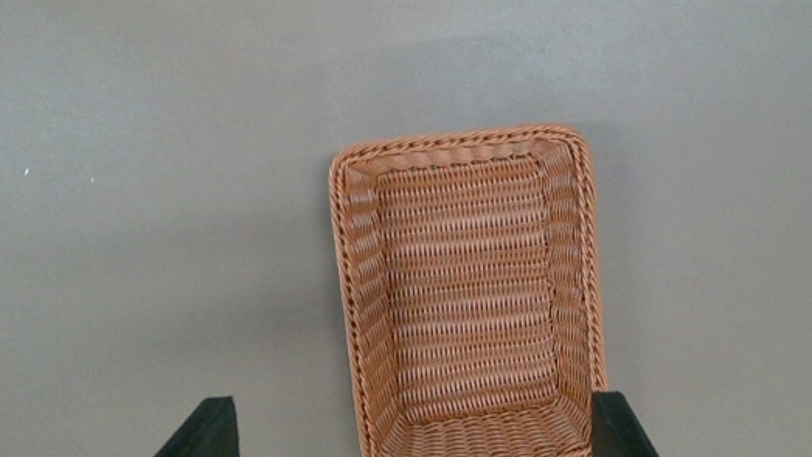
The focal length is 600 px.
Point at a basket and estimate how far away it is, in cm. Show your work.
Location: (468, 238)
Edge pixels: (346, 317), (598, 292)
Size in pixels = √((598 − 346)² + (317 − 292)²) = 253 px
Actual size ≈ 24.3 cm
Distance from the camera = focal length × actual size ÷ size in pixels = 600 × 24.3 ÷ 253 = 57.6 cm
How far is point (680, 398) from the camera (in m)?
0.65
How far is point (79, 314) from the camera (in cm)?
62.9
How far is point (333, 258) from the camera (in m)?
0.63
